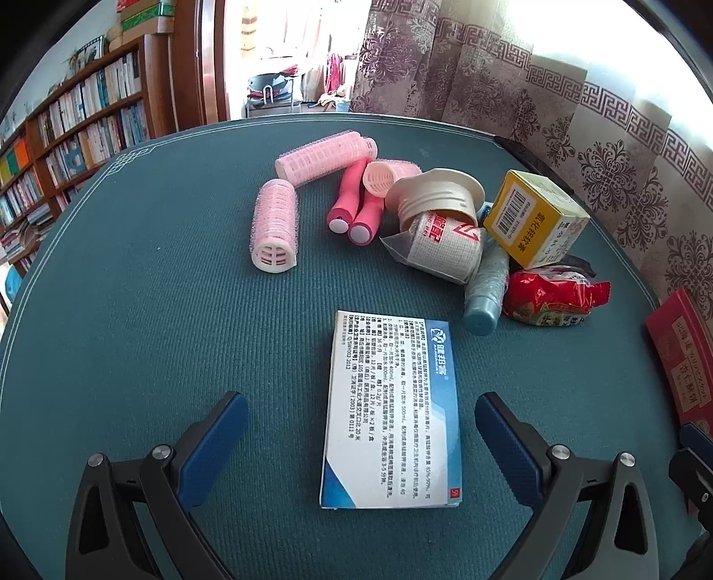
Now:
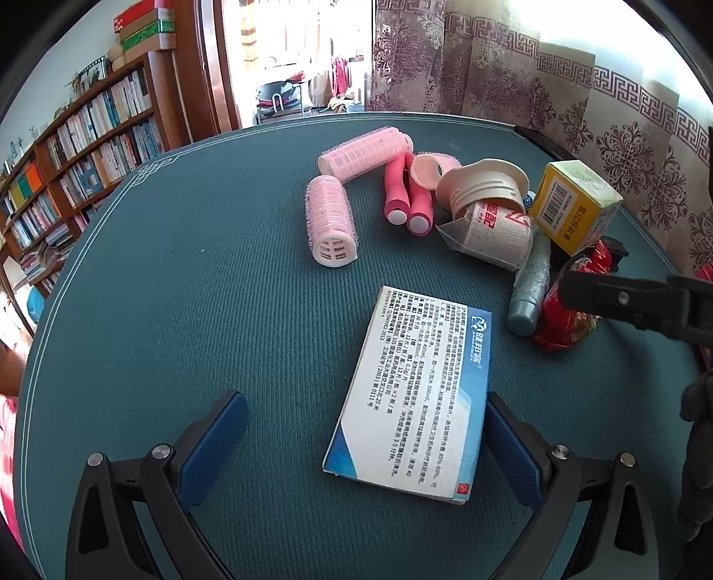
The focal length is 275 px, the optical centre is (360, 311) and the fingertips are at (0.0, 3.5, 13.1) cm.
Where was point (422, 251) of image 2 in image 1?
[365, 261]
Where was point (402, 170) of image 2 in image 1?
[360, 175]
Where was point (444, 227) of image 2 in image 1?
[388, 239]
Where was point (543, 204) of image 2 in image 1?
[500, 212]
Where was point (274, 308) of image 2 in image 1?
[213, 311]
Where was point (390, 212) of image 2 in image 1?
[331, 220]
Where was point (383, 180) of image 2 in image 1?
[338, 185]
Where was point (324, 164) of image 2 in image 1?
[280, 167]
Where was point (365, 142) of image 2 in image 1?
[322, 146]
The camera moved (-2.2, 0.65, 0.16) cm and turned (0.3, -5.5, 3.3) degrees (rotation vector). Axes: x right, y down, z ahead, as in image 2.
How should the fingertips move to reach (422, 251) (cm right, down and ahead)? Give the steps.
Same point in image 1: (365, 261)
Lens distortion: too large to triangulate
Depth ~ 16.8 cm
Right of the camera ~ 3.9 cm
Down from the camera ~ -3.8 cm
Offset = (right, down, depth) - fingertips = (3.9, -3.8, 16.8) - (0.0, 3.5, 13.1) = (3.9, -7.3, 3.7) cm
Between the fingers? no
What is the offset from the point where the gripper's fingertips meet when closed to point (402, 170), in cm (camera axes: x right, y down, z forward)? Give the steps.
Same point in image 1: (360, 175)
Lens distortion: too large to triangulate
Depth ~ 19.7 cm
Right of the camera ~ 3.3 cm
Down from the camera ~ -11.3 cm
Offset = (right, down, depth) - fingertips = (3.3, -11.3, 19.7) - (0.0, 3.5, 13.1) = (3.3, -14.8, 6.6) cm
Between the fingers? no
